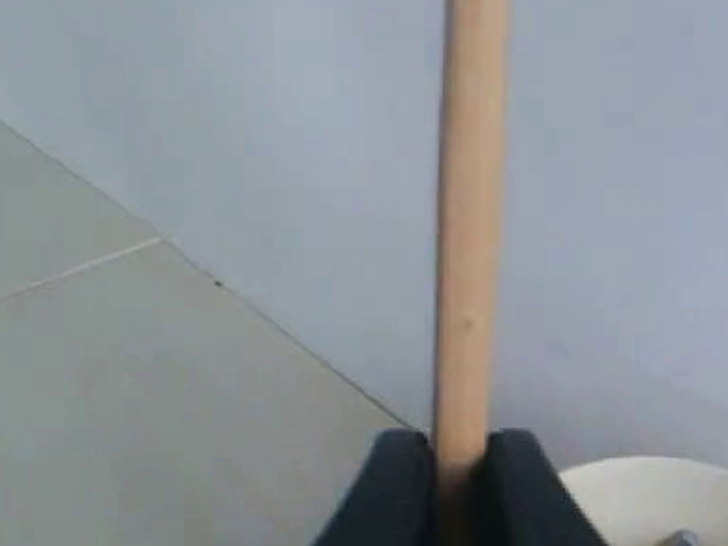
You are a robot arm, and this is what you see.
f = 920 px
(1) does pixel (721, 391) exceed 0.5 m in distance from the camera
Solution: No.
(2) Tell me if pixel (588, 398) is beyond 0.6 m from the camera.
Solution: No.
(3) Camera-wise, pixel (713, 239) or pixel (75, 271), which is closer? Tell me briefly.
Solution: Looks like pixel (713, 239).
